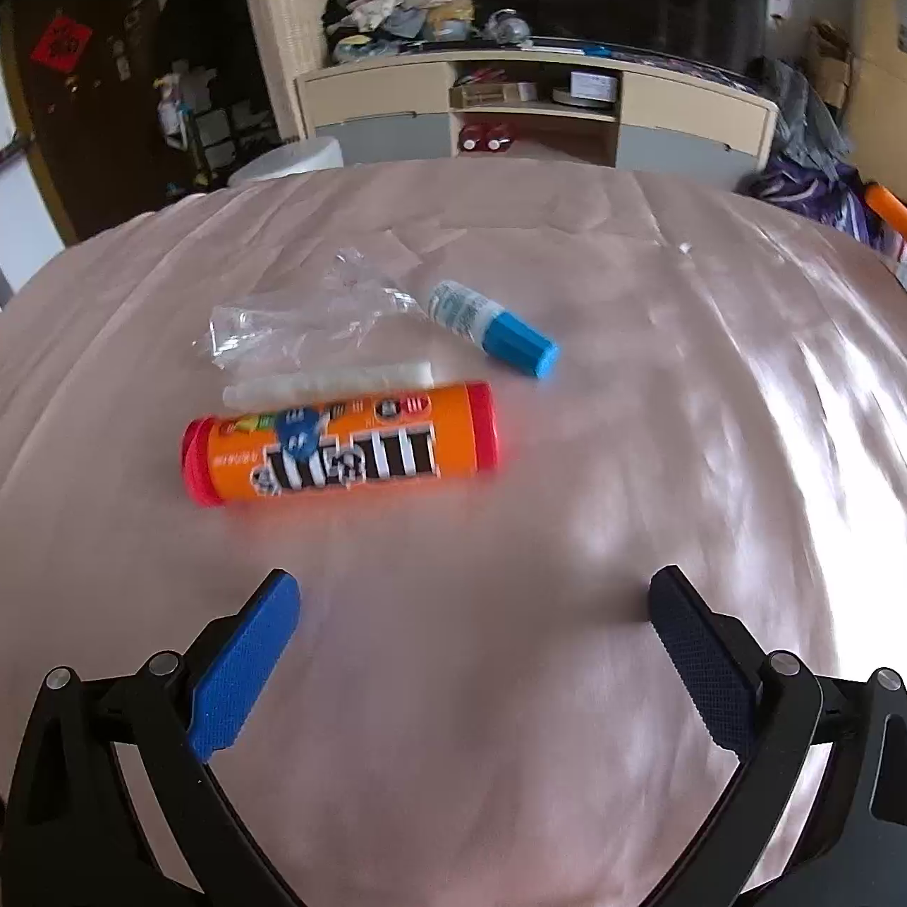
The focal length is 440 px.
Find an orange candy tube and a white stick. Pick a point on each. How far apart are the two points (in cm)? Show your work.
Orange candy tube: at (345, 446), depth ≈ 11.7 cm
White stick: at (331, 382), depth ≈ 16.1 cm
Offset in the image plane ≈ 3.2 cm
Depth offset = 16.1 − 11.7 = 4.4 cm
Distance = √(offset in the image plane² + depth offset²) = √(3.2² + 4.4²) = 5.4 cm
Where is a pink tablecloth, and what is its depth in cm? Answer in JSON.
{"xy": [613, 696], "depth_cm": 9.5}
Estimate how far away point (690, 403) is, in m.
0.15
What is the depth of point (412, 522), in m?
0.13
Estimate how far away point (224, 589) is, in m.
0.12
